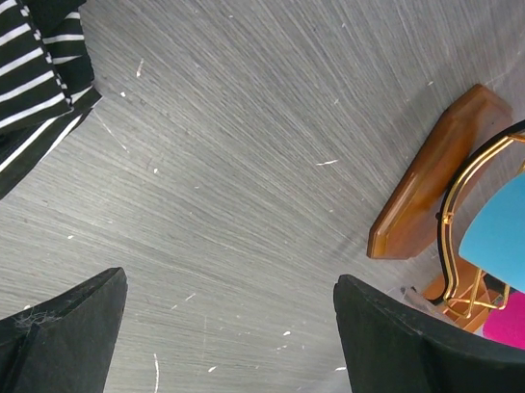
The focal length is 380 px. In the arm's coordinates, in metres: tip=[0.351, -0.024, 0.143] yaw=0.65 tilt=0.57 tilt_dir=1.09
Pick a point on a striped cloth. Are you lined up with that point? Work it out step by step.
Striped cloth: at (10, 89)
Spot straight below the gripper: (128, 150)
Gap right in the picture ~ -0.054 m
Gap up in the picture ~ 0.053 m
Picture right, in the arm's axes = (cos(yaw), sin(yaw)) = (cos(0.65), sin(0.65)) = (0.796, 0.605)
Picture up, in the arm's axes = (-sin(yaw), cos(yaw)) = (-0.605, 0.796)
Move = gap right * picture right + gap up * picture up = -0.054 * (0.796, 0.605) + 0.053 * (-0.605, 0.796) = (-0.075, 0.010) m
Target = tip + move = (0.351, -0.024) + (-0.075, 0.010) = (0.276, -0.014) m
Length of the move = sqrt((-0.075)**2 + 0.010**2) = 0.076 m
Lined up (within 0.02 m)? 0.076 >= 0.02, so no
